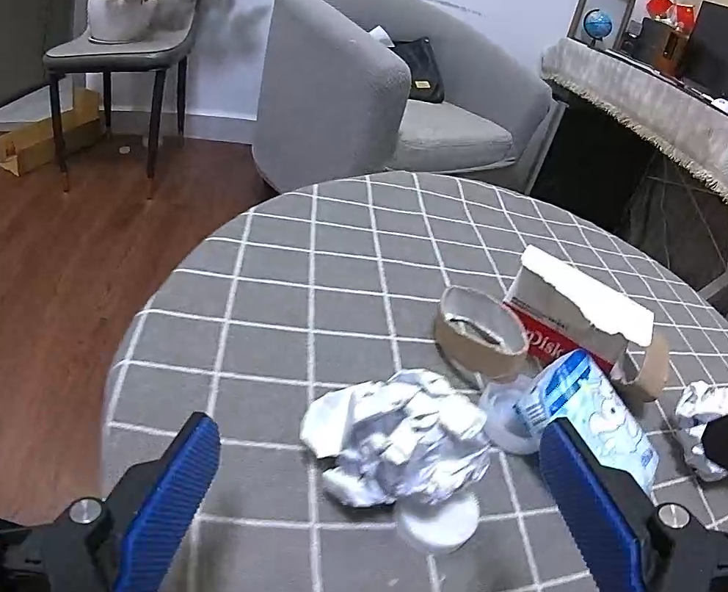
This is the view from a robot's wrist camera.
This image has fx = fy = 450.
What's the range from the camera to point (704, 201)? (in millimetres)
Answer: 1196 mm.
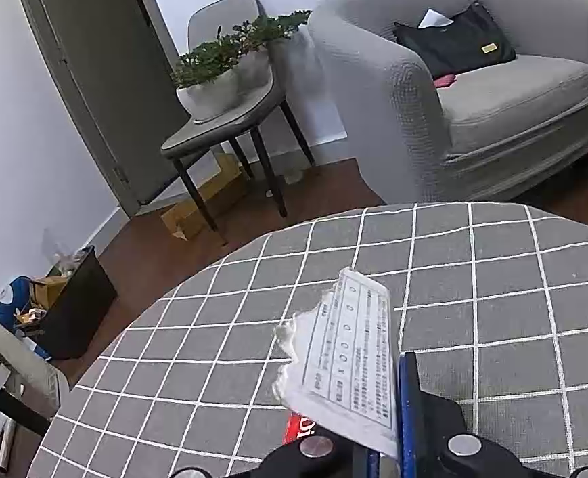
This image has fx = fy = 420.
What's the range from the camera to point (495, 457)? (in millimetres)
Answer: 66 mm.
